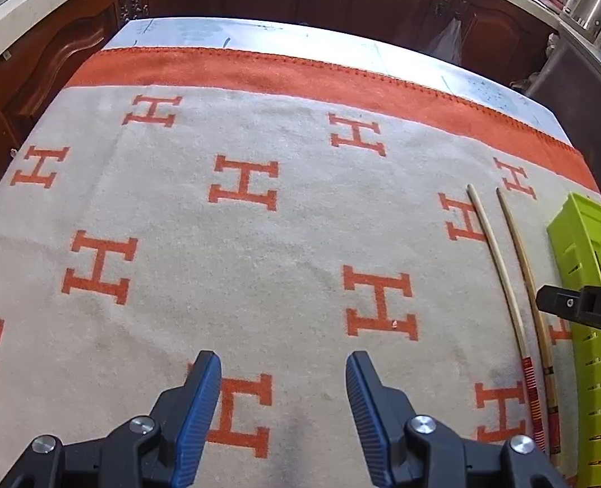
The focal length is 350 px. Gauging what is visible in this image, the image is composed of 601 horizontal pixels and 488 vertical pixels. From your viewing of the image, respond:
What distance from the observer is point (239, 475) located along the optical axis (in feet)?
0.464

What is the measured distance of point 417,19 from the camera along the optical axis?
803 mm

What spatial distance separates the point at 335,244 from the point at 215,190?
0.286 feet

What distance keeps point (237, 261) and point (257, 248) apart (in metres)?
0.015

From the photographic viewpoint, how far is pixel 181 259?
0.642 ft

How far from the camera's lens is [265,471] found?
0.145 m

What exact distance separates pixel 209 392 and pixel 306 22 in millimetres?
1012

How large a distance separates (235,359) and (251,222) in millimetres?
87

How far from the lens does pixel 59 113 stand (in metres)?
0.245

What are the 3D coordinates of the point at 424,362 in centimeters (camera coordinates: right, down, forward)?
(7.5, 7.0, 18.8)

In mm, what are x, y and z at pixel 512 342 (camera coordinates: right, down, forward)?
(151, 67, 204)

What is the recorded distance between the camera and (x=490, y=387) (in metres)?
0.185

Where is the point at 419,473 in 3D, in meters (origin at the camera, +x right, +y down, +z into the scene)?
(0.028, 0.052, 0.063)

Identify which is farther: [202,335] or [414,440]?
[202,335]

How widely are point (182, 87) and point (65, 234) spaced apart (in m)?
0.170

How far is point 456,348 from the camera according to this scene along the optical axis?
0.196 metres

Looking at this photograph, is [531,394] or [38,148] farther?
[38,148]

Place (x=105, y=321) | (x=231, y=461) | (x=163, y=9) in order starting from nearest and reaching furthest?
(x=231, y=461)
(x=105, y=321)
(x=163, y=9)

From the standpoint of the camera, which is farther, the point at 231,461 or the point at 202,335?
the point at 202,335

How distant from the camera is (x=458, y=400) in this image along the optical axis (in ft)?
0.585

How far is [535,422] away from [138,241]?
0.964 feet

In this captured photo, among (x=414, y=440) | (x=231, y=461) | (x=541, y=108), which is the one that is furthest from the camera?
(x=541, y=108)

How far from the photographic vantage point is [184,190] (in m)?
0.221
